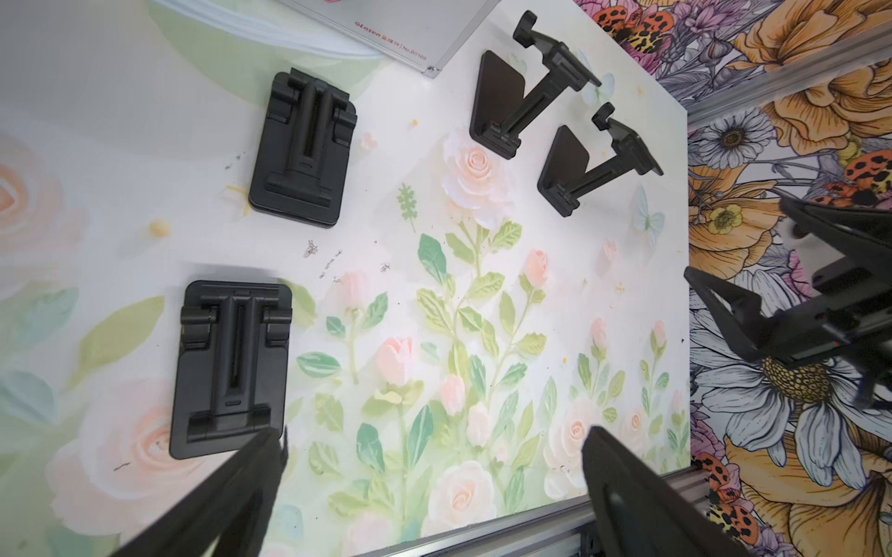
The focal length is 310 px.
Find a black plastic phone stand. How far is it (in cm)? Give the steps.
Location: (311, 113)
Edges: (291, 218), (320, 80)
Span in pixels = √((320 - 291)² + (218 - 80)²) = 141 px
True span ≈ 11.3 cm
Depth = focal length × true span / span in pixels = 310 × 11.3 / 141 = 24.8 cm
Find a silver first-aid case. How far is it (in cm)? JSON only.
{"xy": [419, 31], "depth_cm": 29.4}
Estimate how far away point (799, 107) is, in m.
0.60
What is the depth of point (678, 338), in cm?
60.9
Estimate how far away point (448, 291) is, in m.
0.34
